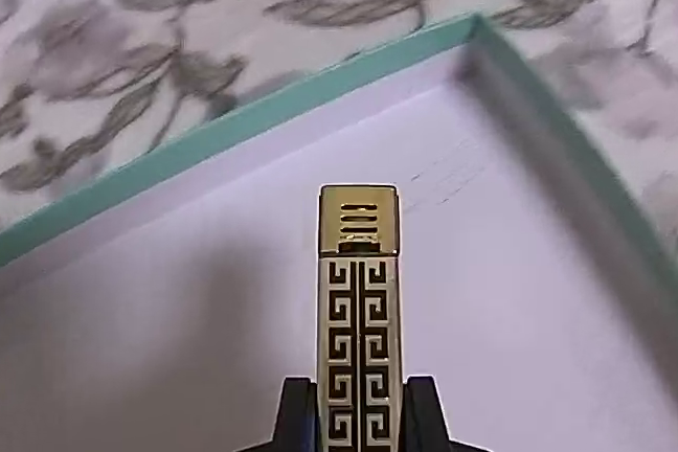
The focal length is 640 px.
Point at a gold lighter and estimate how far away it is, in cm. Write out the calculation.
Location: (361, 383)
Edge pixels: (318, 394), (402, 393)
Size in pixels = √((402 - 318)² + (394 - 393)²) = 84 px
True size ≈ 1.5 cm
Depth = focal length · true size / size in pixels = 640 · 1.5 / 84 = 11.4 cm
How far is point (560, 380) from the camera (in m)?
0.180
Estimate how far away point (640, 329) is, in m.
0.181
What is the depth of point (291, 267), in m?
0.209
